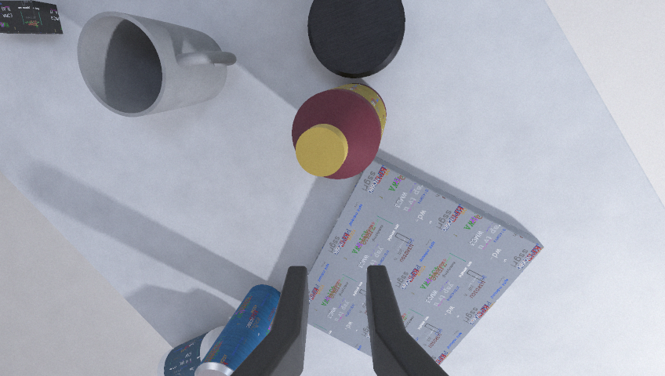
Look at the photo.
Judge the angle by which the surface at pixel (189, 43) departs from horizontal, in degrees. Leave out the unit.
89
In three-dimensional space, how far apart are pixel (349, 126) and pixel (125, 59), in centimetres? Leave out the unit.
24.0
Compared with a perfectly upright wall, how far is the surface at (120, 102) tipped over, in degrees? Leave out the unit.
0
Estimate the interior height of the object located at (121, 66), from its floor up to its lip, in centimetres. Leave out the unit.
9.8
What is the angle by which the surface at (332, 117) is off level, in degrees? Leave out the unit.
58
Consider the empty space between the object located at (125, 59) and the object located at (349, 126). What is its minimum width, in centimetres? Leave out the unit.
8.5
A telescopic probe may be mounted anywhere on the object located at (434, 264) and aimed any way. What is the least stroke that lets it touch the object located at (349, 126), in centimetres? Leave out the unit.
1.1
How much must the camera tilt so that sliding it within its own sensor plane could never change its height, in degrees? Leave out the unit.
23
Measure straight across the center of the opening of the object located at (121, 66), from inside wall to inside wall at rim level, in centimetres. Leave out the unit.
7.3
